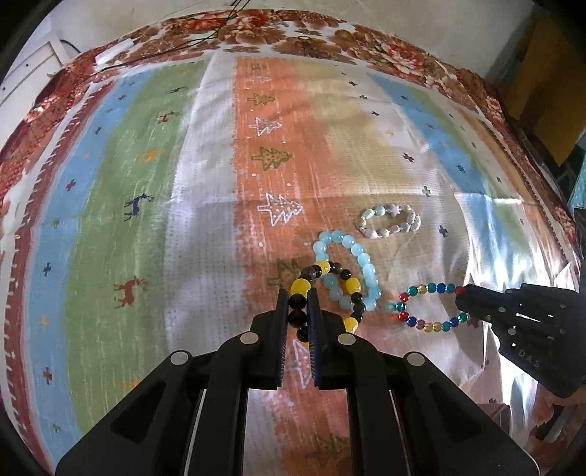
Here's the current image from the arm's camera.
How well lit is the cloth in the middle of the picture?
Brightly and clearly lit
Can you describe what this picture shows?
Black gripper jaws reach over a striped cloth with several beaded strands lying on it, while another black gripper holds one strand at the right.
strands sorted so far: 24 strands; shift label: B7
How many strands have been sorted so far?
So far, 24 strands have been sorted.
What's the camera's distance to point (271, 138)?
25.1cm
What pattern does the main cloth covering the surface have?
Multicoloured stripes with small animal figures
Give me the range from the camera to the striped cloth at (146, 205).
18.1cm
